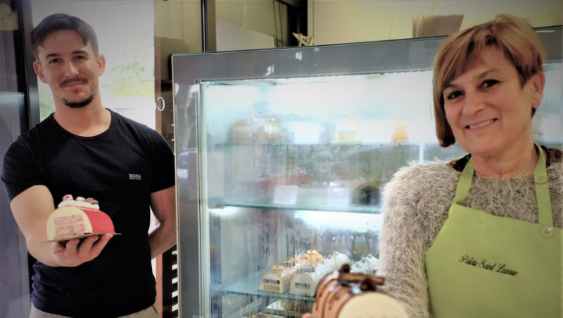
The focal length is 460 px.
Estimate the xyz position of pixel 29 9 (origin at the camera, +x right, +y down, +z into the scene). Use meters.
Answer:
(-1.00, -0.59, 1.82)

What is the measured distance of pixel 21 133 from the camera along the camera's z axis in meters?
1.90

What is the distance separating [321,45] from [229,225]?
2.51 ft

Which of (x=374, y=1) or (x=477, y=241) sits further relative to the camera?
(x=374, y=1)

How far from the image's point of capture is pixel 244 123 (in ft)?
5.38

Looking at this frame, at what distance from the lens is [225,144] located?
66.7 inches

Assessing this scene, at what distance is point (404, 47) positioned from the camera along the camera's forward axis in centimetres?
127

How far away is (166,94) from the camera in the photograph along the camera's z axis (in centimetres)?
192

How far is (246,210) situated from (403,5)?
1.21 m

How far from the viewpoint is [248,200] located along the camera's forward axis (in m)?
1.66

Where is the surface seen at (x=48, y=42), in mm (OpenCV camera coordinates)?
(-807, -403, 1591)

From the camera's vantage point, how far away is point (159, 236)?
178 cm

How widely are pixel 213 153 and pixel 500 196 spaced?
0.99m

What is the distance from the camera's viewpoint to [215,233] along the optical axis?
5.68 feet

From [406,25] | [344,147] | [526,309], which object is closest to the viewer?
[526,309]

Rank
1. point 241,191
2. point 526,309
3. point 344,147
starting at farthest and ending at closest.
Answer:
point 241,191
point 344,147
point 526,309

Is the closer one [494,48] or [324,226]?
[494,48]

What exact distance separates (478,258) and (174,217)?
1.13 metres

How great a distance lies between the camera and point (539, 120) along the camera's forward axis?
3.54 feet

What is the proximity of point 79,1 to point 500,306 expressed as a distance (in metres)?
1.77

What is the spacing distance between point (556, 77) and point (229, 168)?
107 centimetres

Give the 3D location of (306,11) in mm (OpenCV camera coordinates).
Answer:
(130, -767, 2391)

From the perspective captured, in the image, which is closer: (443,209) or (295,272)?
(443,209)
